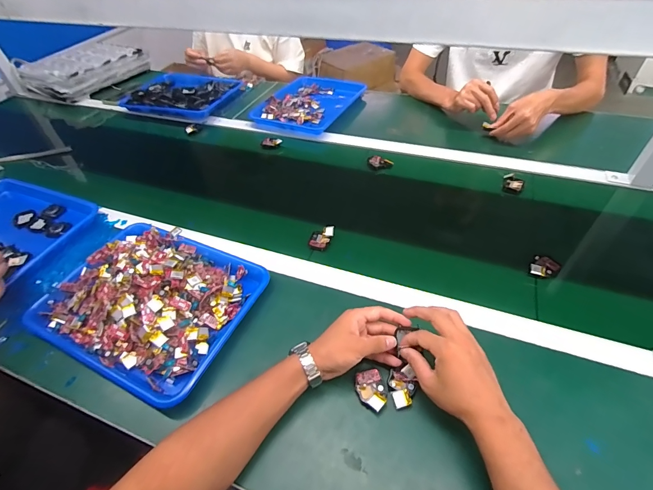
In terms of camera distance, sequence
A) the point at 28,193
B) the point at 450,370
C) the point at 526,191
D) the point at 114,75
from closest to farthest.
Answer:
the point at 450,370, the point at 526,191, the point at 28,193, the point at 114,75

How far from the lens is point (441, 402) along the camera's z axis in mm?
379

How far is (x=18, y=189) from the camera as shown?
0.820 meters

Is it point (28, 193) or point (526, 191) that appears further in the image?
point (28, 193)

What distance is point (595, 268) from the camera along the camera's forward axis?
0.855 m

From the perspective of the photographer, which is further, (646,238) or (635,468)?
(646,238)

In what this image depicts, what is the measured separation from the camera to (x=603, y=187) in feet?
2.413

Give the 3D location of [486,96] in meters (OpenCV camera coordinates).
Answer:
(0.381, -0.353, 0.817)

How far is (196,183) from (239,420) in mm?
1883

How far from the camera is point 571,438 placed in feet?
1.348

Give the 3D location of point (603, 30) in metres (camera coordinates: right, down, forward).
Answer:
(0.216, -0.168, 0.268)

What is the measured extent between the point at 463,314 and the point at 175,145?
1.721 meters

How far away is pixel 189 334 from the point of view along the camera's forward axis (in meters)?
0.506

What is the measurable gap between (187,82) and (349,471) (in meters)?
1.176

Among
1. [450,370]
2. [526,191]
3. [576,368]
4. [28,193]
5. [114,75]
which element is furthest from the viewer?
[114,75]

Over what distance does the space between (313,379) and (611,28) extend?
1.443 feet

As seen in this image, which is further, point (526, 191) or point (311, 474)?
point (526, 191)

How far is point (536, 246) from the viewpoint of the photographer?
1.142 meters

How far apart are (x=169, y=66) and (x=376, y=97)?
147.4cm

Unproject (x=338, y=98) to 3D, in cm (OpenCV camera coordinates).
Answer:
(3.6, -43.4, 101.6)

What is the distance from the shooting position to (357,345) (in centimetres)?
43.3

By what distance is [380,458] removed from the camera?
401mm

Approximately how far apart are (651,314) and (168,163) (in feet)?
6.384
